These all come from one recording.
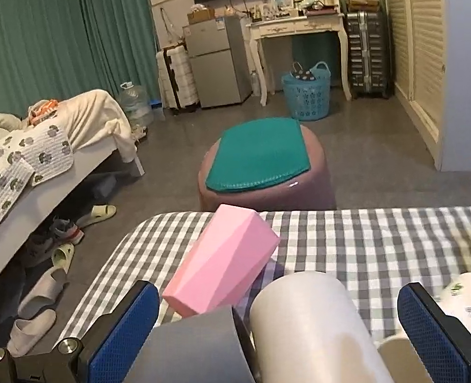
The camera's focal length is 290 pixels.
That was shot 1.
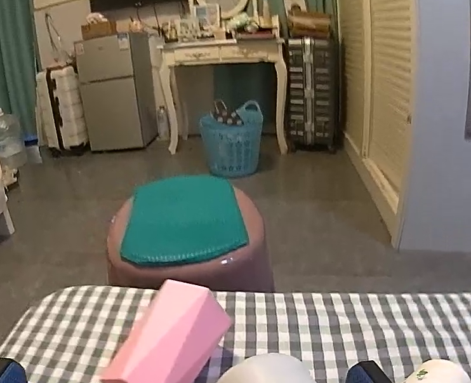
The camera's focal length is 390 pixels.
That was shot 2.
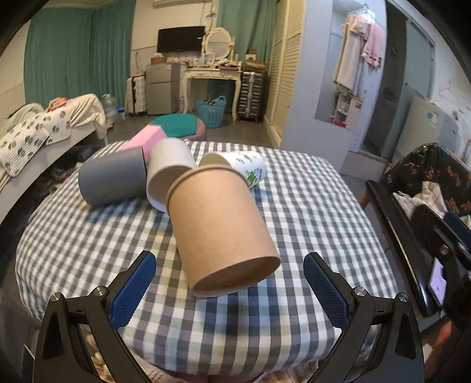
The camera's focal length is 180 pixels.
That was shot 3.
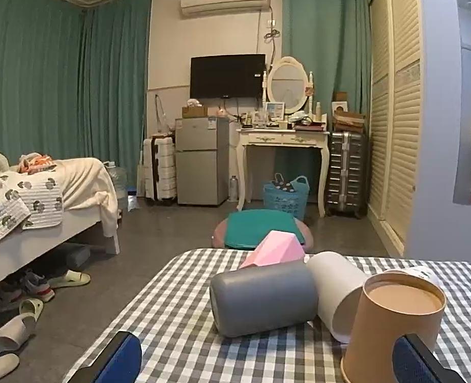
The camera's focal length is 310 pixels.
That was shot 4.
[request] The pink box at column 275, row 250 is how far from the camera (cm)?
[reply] 40.4 cm
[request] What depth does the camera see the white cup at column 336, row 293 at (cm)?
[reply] 28.1 cm
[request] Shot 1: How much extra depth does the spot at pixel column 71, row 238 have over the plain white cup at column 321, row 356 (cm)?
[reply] 116.7 cm
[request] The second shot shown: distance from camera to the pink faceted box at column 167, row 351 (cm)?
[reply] 24.3 cm
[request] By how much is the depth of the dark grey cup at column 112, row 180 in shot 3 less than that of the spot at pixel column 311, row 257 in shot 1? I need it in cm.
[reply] 6.2 cm
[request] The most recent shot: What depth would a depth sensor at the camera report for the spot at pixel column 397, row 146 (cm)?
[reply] 177.0 cm
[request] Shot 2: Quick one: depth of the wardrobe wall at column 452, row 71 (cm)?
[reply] 109.8 cm
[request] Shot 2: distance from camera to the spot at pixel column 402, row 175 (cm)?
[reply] 130.6 cm
